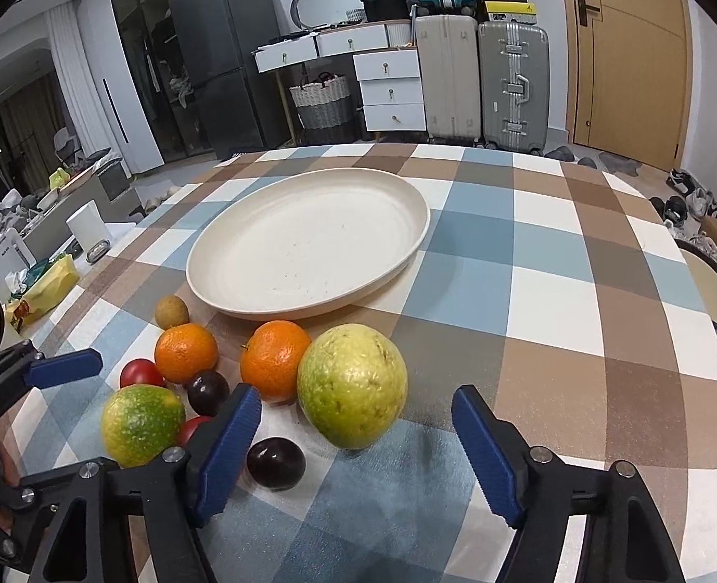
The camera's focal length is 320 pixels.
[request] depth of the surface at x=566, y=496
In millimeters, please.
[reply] 52 millimeters
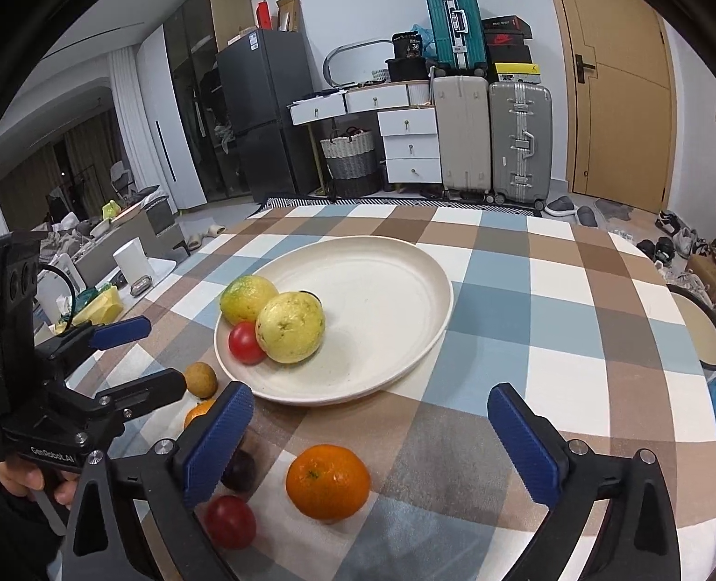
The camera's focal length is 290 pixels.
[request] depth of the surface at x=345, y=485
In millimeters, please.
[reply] 113 millimeters
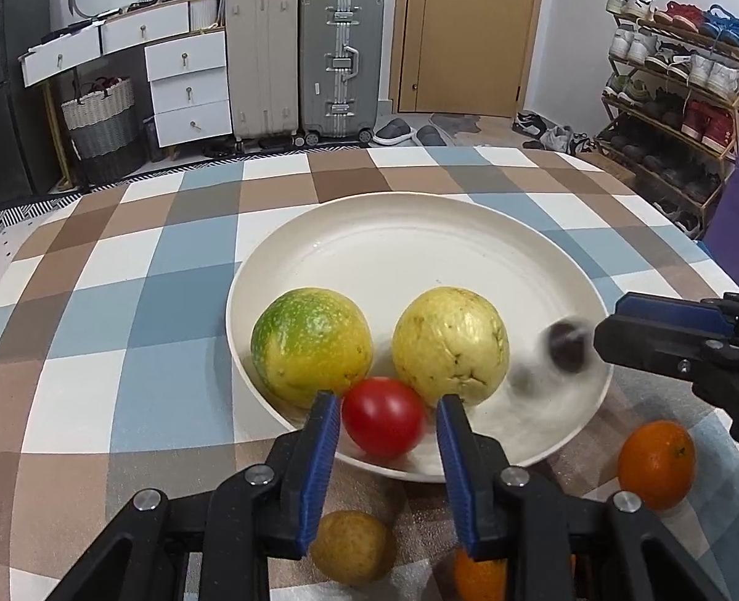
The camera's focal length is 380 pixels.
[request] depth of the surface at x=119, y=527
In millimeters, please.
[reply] 54 millimeters
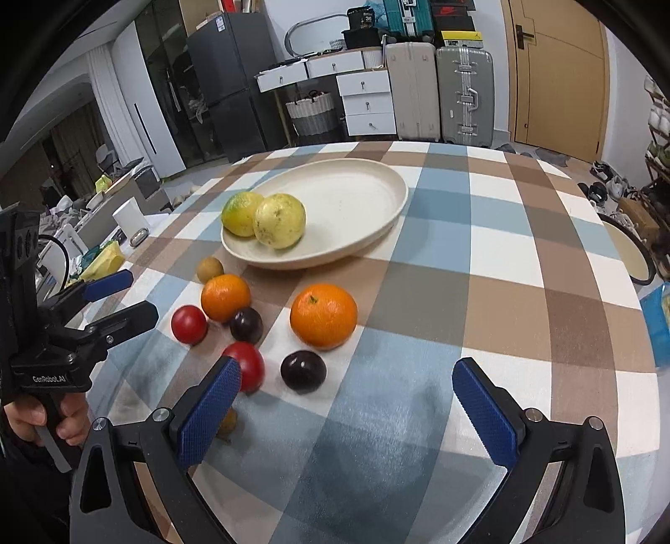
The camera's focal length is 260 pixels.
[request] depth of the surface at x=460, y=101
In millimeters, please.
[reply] 1181 millimeters
